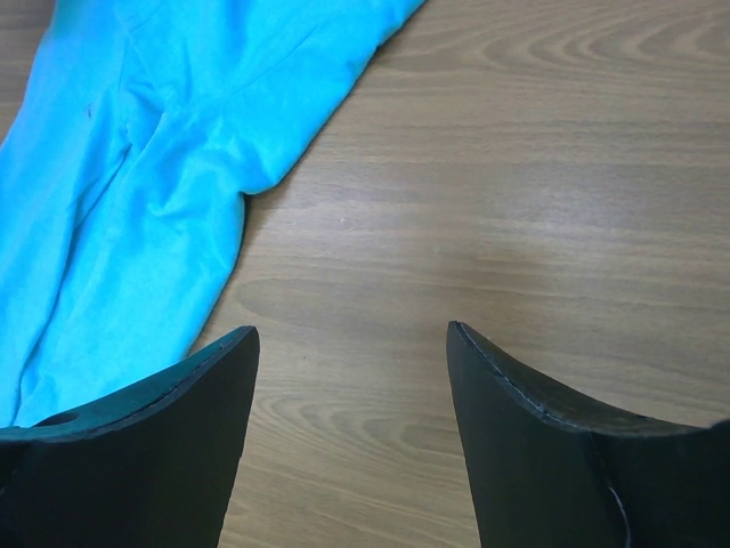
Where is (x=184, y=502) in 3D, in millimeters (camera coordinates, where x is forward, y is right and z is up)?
(89, -37, -45)

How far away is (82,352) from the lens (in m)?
0.328

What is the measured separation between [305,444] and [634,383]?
0.188m

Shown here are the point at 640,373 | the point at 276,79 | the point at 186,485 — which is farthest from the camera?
the point at 276,79

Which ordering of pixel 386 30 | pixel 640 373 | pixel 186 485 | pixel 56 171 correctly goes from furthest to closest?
pixel 56 171, pixel 386 30, pixel 640 373, pixel 186 485

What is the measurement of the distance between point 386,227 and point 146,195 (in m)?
0.166

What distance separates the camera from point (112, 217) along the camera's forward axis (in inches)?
12.16

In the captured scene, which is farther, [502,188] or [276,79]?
[276,79]

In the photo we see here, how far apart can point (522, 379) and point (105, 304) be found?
315 mm

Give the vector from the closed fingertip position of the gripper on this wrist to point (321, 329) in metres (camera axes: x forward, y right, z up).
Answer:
(0.123, -0.023, -0.012)

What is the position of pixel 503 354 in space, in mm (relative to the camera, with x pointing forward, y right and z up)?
(112, 34, -19)

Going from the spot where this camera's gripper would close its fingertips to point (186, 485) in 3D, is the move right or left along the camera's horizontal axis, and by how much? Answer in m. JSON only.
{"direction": "left", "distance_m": 0.032}

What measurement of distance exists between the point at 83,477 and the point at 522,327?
0.699ft

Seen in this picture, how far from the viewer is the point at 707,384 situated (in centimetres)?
21.0

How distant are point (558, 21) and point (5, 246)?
413 mm

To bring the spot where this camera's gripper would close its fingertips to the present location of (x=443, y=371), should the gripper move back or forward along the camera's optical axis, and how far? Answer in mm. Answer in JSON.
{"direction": "forward", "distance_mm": 101}

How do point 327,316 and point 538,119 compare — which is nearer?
point 538,119

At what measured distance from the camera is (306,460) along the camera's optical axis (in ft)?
0.917

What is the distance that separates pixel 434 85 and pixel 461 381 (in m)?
0.177

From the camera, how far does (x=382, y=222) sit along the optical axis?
0.257m

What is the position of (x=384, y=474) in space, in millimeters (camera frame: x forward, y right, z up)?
(263, 10, -115)

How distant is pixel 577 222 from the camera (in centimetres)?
22.5

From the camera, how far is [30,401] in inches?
13.68

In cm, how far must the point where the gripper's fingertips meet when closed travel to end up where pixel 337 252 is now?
12.3

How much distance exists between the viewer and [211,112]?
11.04 inches

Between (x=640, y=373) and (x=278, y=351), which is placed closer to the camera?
(x=640, y=373)

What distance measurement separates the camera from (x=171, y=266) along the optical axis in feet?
0.979
